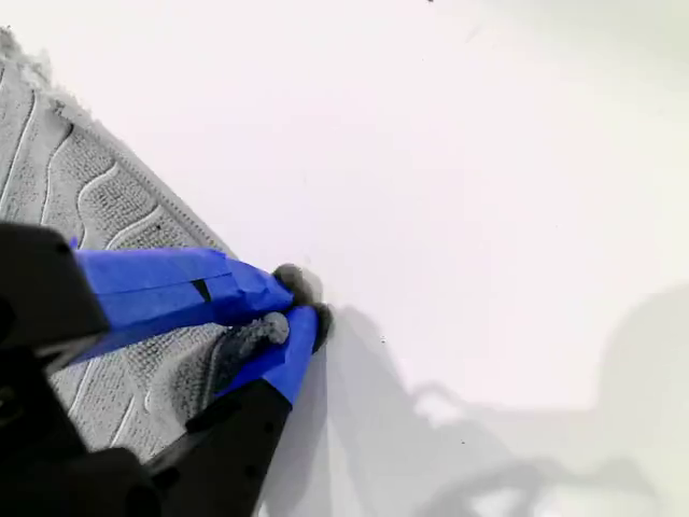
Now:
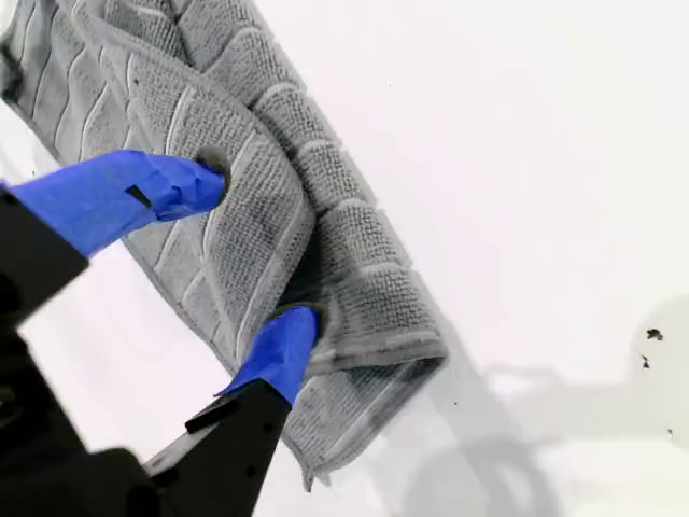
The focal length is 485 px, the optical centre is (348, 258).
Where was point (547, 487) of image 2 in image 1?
out of view
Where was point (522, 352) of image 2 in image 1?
out of view
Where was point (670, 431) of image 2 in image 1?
out of view
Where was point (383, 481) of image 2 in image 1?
out of view
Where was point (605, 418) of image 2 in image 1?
out of view
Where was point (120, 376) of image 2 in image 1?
out of view
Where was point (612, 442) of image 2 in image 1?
out of view
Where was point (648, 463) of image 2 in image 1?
out of view
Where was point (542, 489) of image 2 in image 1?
out of view
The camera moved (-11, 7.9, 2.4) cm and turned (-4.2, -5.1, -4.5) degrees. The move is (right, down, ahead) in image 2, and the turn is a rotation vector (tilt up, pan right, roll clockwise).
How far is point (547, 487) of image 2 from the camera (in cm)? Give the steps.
In image 1: out of view, so can't triangulate
Depth ≈ 14.7 cm
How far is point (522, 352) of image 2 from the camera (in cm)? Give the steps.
In image 1: out of view, so can't triangulate
Depth ≈ 14.7 cm
